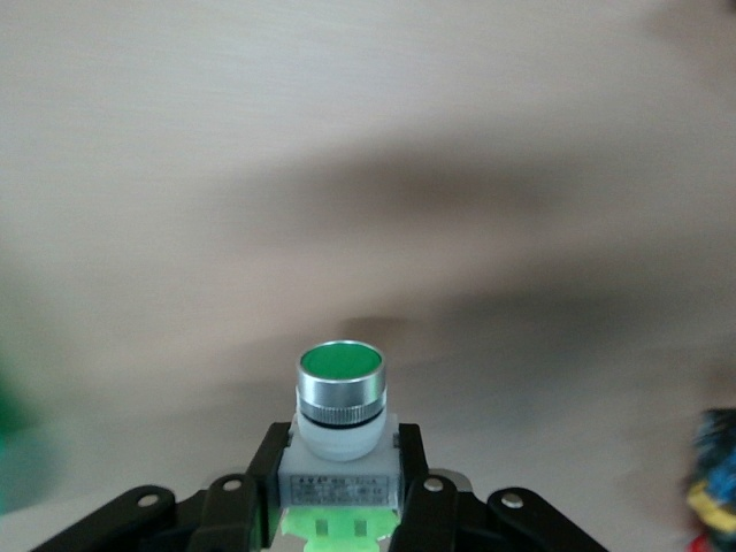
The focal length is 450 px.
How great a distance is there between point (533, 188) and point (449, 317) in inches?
2.32

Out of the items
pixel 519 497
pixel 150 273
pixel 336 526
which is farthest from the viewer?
pixel 150 273

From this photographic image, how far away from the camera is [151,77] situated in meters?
0.15

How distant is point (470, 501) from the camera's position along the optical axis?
11.7 centimetres

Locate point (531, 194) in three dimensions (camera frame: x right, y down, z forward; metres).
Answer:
(0.058, -0.031, 0.161)

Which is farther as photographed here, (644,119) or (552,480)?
(552,480)

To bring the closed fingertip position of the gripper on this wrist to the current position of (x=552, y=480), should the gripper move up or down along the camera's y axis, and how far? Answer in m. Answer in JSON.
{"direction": "down", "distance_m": 0.032}

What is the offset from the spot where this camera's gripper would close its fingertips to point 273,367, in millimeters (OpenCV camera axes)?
(-32, -25, 27)

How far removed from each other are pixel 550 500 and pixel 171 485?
0.604ft

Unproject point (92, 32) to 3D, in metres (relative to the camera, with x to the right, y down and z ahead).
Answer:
(-0.090, -0.080, 0.143)

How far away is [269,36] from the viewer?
142mm

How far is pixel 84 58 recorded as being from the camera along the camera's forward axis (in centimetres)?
14.6

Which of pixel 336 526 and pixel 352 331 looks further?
pixel 352 331

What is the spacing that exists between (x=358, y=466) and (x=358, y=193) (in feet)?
0.30

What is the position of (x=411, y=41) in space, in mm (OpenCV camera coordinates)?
(13, -77, 142)

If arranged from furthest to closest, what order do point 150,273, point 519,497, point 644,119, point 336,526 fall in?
point 150,273 → point 644,119 → point 336,526 → point 519,497

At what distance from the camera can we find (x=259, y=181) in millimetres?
161

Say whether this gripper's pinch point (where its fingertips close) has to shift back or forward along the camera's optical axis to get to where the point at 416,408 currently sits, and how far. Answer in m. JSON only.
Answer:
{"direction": "forward", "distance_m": 0.032}

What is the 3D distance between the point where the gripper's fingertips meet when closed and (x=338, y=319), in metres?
0.05

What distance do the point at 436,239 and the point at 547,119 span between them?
5.6 centimetres

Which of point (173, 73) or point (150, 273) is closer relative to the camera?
point (173, 73)

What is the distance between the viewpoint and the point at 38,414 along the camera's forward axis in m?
0.20

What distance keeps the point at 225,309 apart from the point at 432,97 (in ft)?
0.37

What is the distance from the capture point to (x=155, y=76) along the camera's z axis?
0.484 ft

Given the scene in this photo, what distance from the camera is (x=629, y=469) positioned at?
206 millimetres

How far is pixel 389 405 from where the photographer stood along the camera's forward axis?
196mm
